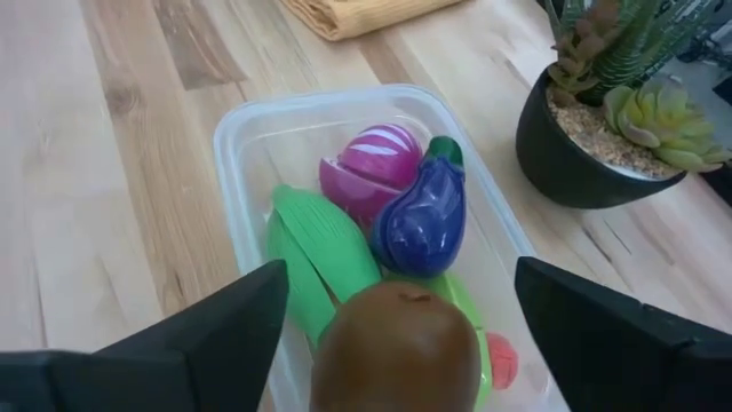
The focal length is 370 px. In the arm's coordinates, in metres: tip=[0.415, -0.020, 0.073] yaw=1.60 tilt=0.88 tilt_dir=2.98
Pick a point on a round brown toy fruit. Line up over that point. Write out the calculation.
Round brown toy fruit: at (394, 341)
Spot straight below the gripper: (398, 277)
Gap right in the picture ≈ -0.005 m
Gap up in the picture ≈ -0.020 m
Picture right, in the arm's axes = (cos(yaw), sin(yaw)) = (cos(1.60), sin(1.60)) = (-0.029, 1.000)
Picture up, in the arm's axes = (-sin(yaw), cos(yaw)) = (-1.000, -0.029)
Move = gap right × picture right + gap up × picture up = -0.005 × (-0.029, 1.000) + (-0.020) × (-1.000, -0.029) = (0.020, -0.004) m
Goal = tip + move = (0.415, -0.020) + (0.020, -0.004) = (0.435, -0.024) m
Distance to move = √(0.020² + (-0.004)²) = 0.02040 m
Lined up before moving (within 0.02 m)? 0.02040 ≥ 0.02, so no
